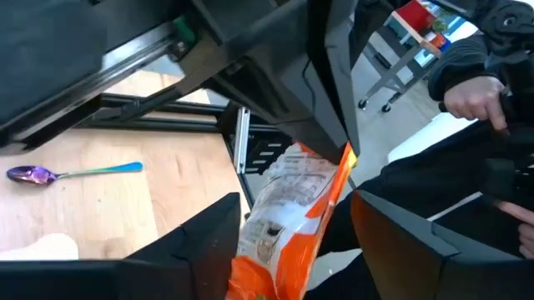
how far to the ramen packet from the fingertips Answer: 0.019 meters.
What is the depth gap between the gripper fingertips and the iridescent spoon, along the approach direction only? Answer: 0.240 meters.
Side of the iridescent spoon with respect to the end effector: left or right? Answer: Left.
